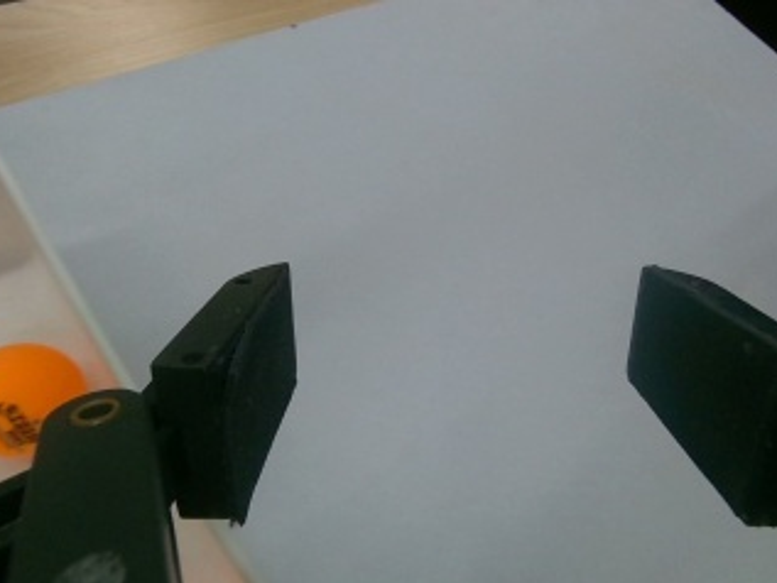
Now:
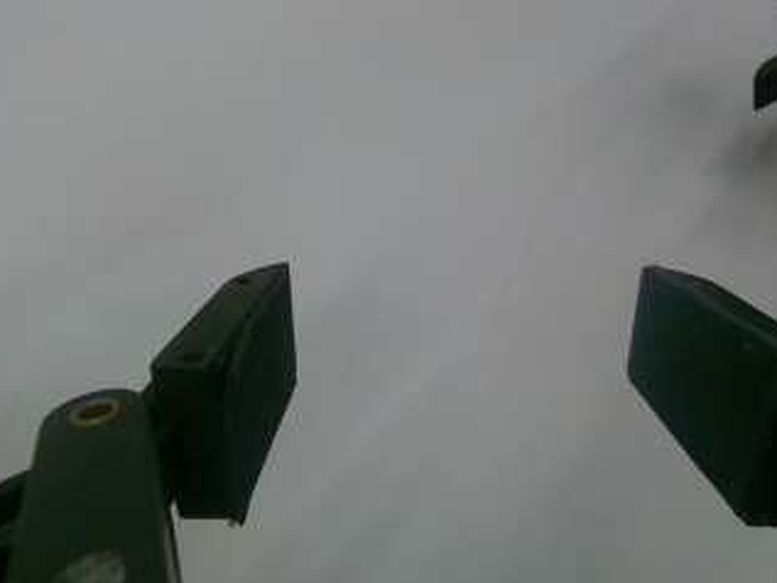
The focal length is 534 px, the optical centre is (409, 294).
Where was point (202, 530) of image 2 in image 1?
[403, 565]
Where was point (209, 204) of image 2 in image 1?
[418, 293]
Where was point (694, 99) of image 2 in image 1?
out of view
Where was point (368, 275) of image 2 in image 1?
[535, 378]
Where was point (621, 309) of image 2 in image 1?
hidden
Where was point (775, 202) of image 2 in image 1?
out of view
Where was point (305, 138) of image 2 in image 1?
[493, 245]
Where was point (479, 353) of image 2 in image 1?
[614, 463]
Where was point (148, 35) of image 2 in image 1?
[377, 130]
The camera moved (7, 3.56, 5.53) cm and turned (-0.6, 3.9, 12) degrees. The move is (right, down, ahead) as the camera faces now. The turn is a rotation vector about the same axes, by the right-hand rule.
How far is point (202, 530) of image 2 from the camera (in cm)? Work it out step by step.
Match in image 1: (403, 565)
Lens distortion: small
Without the rotation = (403, 565) rotated by (0.6, -3.9, -12) degrees = (423, 557)
Shift in x = 423 - 202 = 221 px
Pixels from centre = 423 - 409 = 14 px
Depth = (focal length · move right - pixels from centre · move ahead) / shift = (534 · 7 - 14 · 5.53) / 221 = (3738 - 77.42) / 221 = 3660.58 / 221 = 16.6 cm
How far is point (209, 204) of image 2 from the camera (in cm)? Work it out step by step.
Match in image 1: (418, 293)
Lens distortion: small
Without the rotation = (418, 293) rotated by (0.6, -3.9, -12) degrees = (381, 289)
Shift in x = 381 - 209 = 172 px
Pixels from centre = 381 - 409 = -28 px
Depth = (focal length · move right - pixels from centre · move ahead) / shift = (534 · 7 - (-28) · 5.53) / 172 = (3738 - (-154.84)) / 172 = 3892.84 / 172 = 22.6 cm
